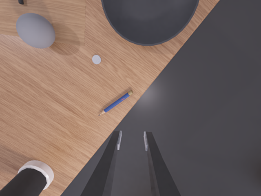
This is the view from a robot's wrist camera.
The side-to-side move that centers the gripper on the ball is 16.1 cm left.
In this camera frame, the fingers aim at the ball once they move up.
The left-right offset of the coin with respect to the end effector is 7.8 cm left.
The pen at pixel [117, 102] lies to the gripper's left.
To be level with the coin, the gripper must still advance 16.1 cm.
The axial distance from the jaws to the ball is 11.3 cm.
